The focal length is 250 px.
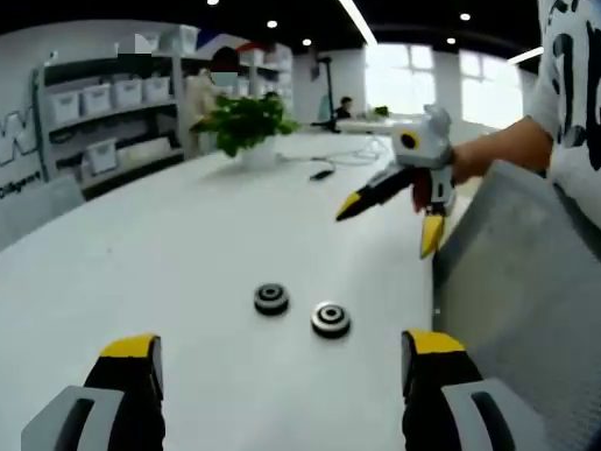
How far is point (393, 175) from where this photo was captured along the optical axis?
1.090ft

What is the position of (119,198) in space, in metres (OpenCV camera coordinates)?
(-0.685, -0.103, 0.761)

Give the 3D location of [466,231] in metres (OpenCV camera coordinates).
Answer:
(0.251, 0.009, 0.316)

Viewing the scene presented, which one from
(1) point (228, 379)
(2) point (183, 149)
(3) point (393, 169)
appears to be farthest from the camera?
(2) point (183, 149)

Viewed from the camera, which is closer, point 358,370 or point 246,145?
point 358,370

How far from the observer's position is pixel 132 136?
84.09 inches

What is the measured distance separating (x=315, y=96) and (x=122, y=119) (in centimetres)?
365.1

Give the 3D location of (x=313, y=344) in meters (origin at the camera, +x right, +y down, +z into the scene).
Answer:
(0.016, 0.125, 0.242)

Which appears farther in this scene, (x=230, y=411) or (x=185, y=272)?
(x=185, y=272)

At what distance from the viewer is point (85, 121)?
1.401 metres

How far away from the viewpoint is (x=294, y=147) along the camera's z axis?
1.381 metres

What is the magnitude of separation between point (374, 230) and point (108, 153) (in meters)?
2.423

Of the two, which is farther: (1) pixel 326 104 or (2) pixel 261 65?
(2) pixel 261 65

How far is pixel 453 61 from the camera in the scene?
3.341 m

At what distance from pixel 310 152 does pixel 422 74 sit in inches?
166.41

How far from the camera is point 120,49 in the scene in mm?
1414

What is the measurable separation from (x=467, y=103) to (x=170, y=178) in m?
5.048

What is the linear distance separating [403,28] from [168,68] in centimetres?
424.7

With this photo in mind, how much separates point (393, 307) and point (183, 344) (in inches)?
9.95

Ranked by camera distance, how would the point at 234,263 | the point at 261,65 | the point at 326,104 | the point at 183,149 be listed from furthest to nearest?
the point at 261,65
the point at 183,149
the point at 326,104
the point at 234,263

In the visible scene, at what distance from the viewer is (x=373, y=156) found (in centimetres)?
109.0

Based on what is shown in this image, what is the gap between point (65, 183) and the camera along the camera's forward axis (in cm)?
77.1

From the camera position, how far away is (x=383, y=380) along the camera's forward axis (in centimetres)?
19.5
